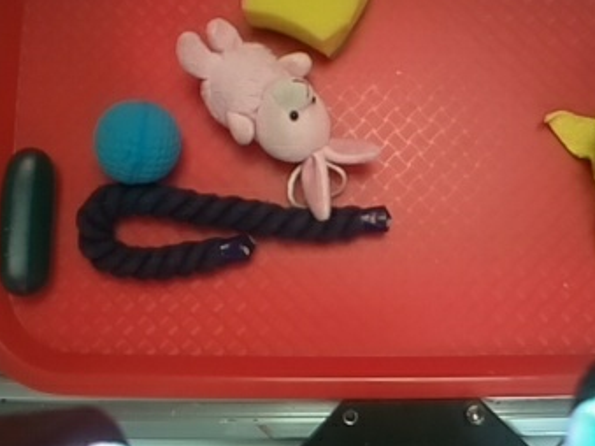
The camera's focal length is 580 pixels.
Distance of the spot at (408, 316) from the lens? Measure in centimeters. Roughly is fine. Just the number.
29
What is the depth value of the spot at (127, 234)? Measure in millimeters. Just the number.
300
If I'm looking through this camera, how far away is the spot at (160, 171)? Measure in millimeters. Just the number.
289
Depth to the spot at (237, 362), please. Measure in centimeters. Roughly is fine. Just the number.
29
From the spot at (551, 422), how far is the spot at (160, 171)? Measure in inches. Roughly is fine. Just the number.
9
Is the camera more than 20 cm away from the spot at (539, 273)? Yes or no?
yes
